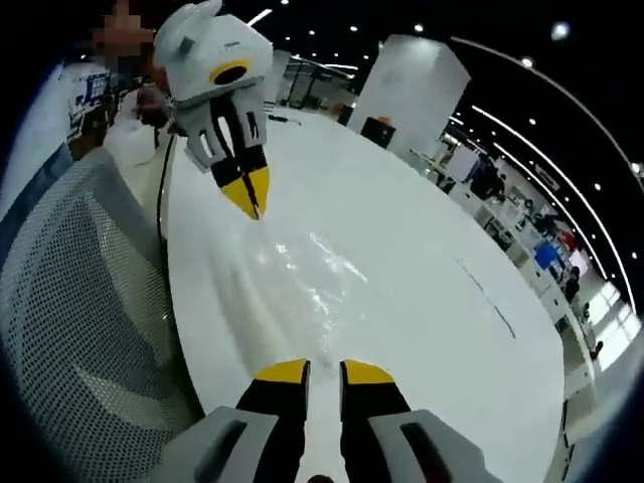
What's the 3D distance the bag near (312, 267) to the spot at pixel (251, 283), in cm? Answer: Around 8.6 cm.
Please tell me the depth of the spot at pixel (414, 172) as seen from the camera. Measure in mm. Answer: Around 1045 mm.
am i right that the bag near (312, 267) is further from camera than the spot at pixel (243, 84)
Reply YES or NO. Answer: YES.
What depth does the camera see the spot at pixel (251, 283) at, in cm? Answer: Around 23.0 cm.
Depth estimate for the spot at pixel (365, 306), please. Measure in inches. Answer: Around 10.4 in.
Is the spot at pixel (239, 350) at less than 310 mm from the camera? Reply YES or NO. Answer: YES.
